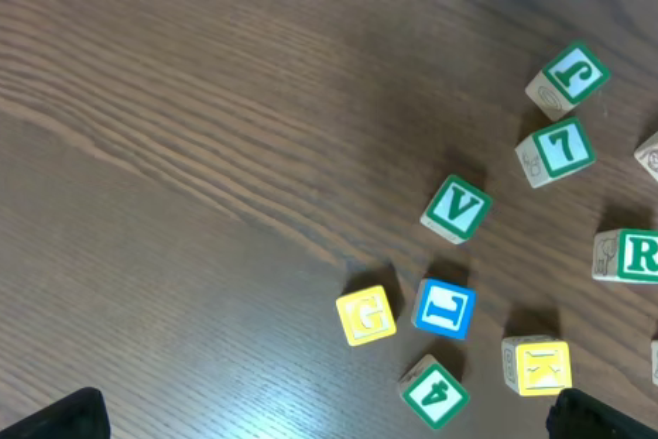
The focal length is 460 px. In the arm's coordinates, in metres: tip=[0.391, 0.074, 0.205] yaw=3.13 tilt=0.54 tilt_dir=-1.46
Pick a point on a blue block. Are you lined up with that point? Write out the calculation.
Blue block: at (444, 308)
Spot straight below the gripper: (342, 334)
Gap right in the image ≈ 0.060 m
Gap up in the image ≈ 0.017 m
Image right, in the arm's axes = (cos(yaw), sin(yaw)) = (cos(3.13), sin(3.13)) = (-1.000, 0.012)
Image up, in the arm's axes = (-sin(yaw), cos(yaw)) = (-0.012, -1.000)
Move = gap right · image right + gap up · image up = 0.060 · (-1.000, 0.012) + 0.017 · (-0.012, -1.000) = (-0.060, -0.016) m
Target = tip + move = (0.391, 0.074) + (-0.060, -0.016) = (0.331, 0.058) m
Length of the move = √((-0.060)² + (-0.016)²) = 0.062 m
Lined up (within 0.02 m)? 0.062 ≥ 0.02, so no
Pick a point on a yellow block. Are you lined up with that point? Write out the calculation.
Yellow block: at (366, 315)
Spot straight below the gripper: (342, 334)
Gap right in the image ≈ 0.014 m
Gap up in the image ≈ 0.012 m
Image right, in the arm's axes = (cos(yaw), sin(yaw)) = (cos(3.13), sin(3.13)) = (-1.000, 0.012)
Image up, in the arm's axes = (-sin(yaw), cos(yaw)) = (-0.012, -1.000)
Move = gap right · image right + gap up · image up = 0.014 · (-1.000, 0.012) + 0.012 · (-0.012, -1.000) = (-0.014, -0.012) m
Target = tip + move = (0.391, 0.074) + (-0.014, -0.012) = (0.377, 0.062) m
Length of the move = √((-0.014)² + (-0.012)²) = 0.018 m
Lined up (within 0.02 m)? 0.018 < 0.02, so yes
